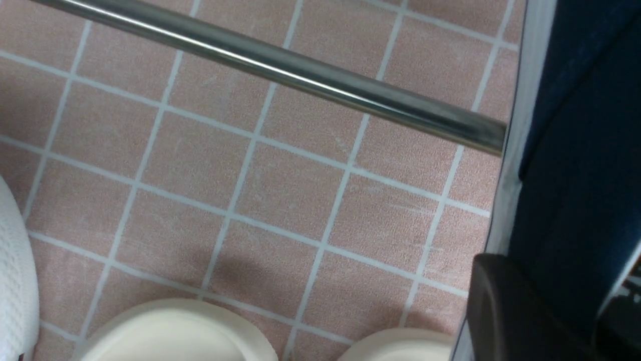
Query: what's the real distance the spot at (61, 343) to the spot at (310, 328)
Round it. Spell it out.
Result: twelve centimetres
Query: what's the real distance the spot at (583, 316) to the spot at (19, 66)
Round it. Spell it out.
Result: twenty-six centimetres
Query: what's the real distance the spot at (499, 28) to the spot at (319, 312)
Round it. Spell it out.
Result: sixteen centimetres
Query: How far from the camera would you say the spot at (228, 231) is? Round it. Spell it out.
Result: twenty-two centimetres
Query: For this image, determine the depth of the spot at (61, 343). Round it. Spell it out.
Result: twenty-two centimetres
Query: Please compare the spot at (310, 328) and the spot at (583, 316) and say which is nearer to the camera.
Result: the spot at (583, 316)
